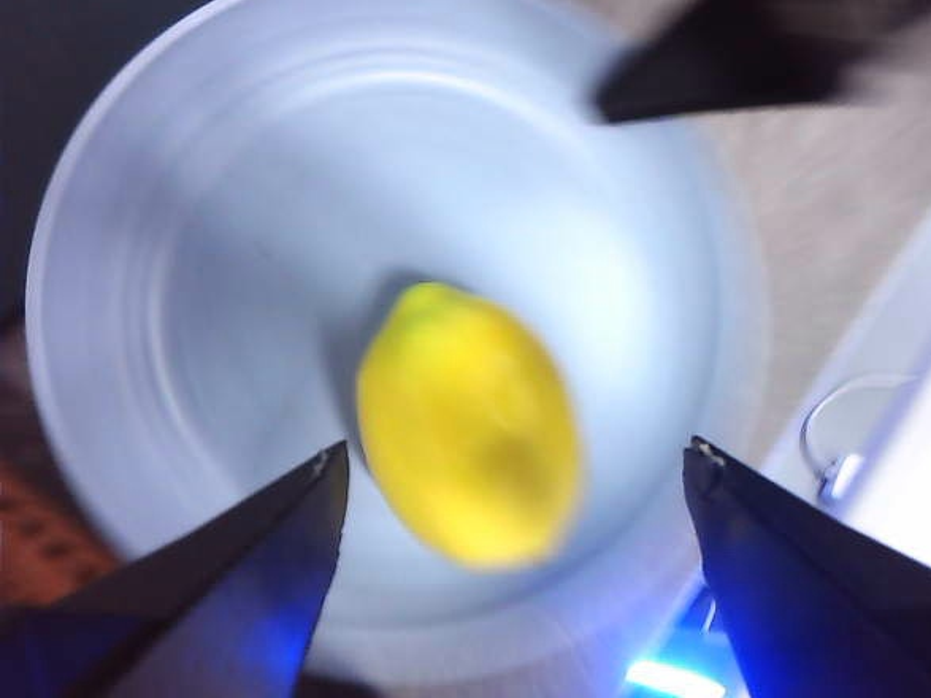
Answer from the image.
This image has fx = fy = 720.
Operator: Tell me the distance from the viewpoint to the lemon @ column 467, row 421.
[a] 58 millimetres
[b] 109 millimetres
[c] 205 millimetres
Robot: c
Operator: Am I to the right of the lemon @ column 467, row 421, meaning I should slide left?
[a] No
[b] Yes
Robot: b
